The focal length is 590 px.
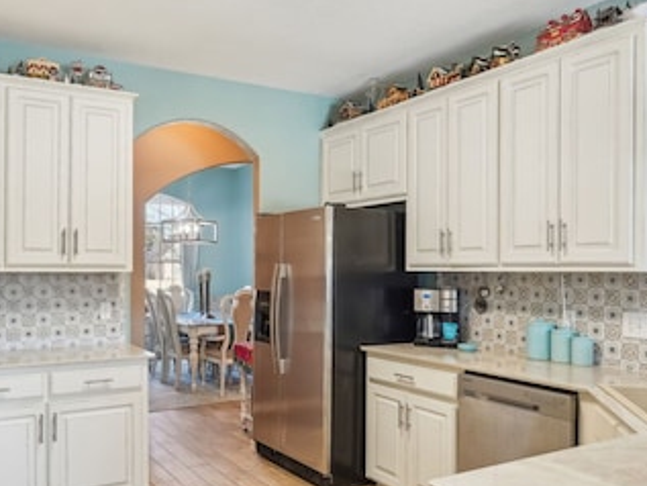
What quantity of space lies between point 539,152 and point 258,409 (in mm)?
2469

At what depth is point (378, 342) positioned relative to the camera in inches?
142

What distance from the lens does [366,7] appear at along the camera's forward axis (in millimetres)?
3011

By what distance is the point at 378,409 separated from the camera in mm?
3440

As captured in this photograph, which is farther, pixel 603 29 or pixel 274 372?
pixel 274 372

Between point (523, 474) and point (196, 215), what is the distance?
788cm

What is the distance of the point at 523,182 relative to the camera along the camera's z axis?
2.99m

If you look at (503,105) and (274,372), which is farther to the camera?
(274,372)

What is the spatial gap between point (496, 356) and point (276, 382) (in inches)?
56.2

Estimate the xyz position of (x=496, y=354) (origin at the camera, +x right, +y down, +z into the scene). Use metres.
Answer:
(0.94, 0.62, 3.35)

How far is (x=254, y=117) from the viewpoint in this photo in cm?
417

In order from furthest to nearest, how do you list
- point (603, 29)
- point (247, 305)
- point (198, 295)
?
point (198, 295) → point (247, 305) → point (603, 29)

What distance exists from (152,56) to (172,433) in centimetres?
283

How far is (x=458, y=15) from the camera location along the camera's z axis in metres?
3.16

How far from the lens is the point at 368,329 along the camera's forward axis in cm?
358

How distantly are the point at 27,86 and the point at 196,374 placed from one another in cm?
413

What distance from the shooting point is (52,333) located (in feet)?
10.9

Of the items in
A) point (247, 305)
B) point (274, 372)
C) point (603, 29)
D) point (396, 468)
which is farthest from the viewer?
point (247, 305)

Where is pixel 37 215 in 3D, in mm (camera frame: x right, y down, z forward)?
(-1540, -145, 3038)

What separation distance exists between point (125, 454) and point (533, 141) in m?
2.60

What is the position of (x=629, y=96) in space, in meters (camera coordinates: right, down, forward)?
(1.25, -0.60, 2.60)

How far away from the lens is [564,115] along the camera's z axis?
111 inches

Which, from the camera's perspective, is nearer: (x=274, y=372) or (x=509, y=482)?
(x=509, y=482)
